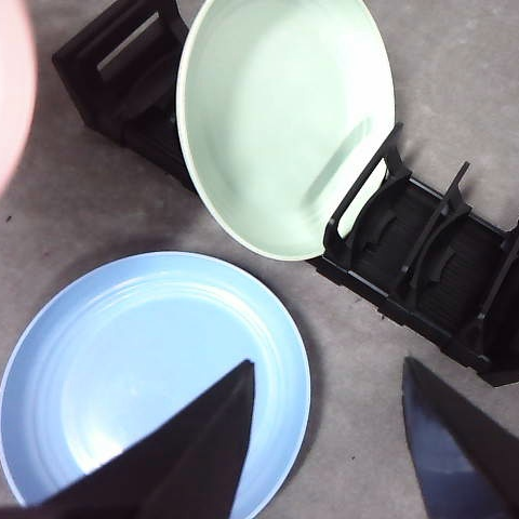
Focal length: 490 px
Query: Is the end effector's horizontal position to the left of the dish rack near <466, 281>?
Result: Yep.
Query: Are the gripper's fingertips right or left of the blue plate near <142, 334> from this viewpoint?
Result: Right.
Query: Going by the photo, to move the blue plate near <142, 334> to where the green plate near <287, 85> is, would you go right or left?
Result: Right.
Query: What vertical direction in the picture is the green plate near <287, 85> from the blue plate near <142, 334>, up or down?
Result: Up.
